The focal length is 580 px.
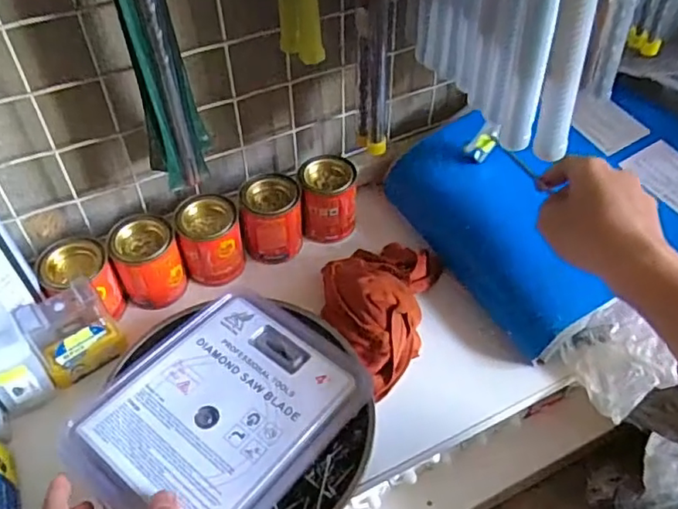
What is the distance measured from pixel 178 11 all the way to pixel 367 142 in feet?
0.659

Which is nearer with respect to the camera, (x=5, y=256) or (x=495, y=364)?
(x=5, y=256)

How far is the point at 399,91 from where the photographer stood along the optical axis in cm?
64.4

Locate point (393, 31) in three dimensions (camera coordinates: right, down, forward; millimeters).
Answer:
(50, -208, 549)

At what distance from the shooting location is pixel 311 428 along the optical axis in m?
0.388

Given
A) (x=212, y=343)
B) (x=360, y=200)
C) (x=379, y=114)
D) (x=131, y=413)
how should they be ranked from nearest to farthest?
(x=131, y=413)
(x=212, y=343)
(x=379, y=114)
(x=360, y=200)

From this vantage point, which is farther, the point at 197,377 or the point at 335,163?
the point at 335,163

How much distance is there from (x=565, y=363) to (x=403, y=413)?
13.6 cm

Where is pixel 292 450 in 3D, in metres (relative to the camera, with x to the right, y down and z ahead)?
(-0.030, 0.127, 0.377)

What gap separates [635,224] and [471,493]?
1.511ft

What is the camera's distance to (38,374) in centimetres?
43.6

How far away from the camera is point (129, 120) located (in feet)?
1.597

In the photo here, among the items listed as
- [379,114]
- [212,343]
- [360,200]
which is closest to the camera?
[212,343]

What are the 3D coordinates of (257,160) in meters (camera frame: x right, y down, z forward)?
(-0.083, -0.095, 0.591)

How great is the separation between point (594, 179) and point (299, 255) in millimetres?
283

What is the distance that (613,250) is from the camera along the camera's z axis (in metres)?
0.358

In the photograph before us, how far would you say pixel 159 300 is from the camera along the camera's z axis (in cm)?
51.0

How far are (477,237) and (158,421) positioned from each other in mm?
306

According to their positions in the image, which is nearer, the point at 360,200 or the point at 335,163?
the point at 335,163

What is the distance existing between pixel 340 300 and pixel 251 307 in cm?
7.6

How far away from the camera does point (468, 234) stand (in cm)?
53.1

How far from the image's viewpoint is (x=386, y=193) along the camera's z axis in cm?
60.3

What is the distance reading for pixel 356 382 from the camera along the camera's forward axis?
0.415 metres
